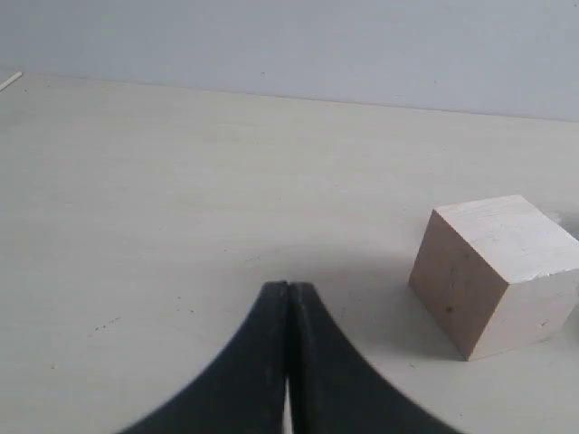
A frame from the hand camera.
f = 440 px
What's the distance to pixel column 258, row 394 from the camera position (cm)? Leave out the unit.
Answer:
6.8
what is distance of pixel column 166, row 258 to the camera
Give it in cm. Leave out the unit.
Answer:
36.8
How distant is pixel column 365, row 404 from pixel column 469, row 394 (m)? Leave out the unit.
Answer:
0.270
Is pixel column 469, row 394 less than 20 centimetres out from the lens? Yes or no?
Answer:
No
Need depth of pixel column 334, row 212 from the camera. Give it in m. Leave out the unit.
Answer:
0.442
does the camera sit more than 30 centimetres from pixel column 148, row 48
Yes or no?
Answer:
Yes
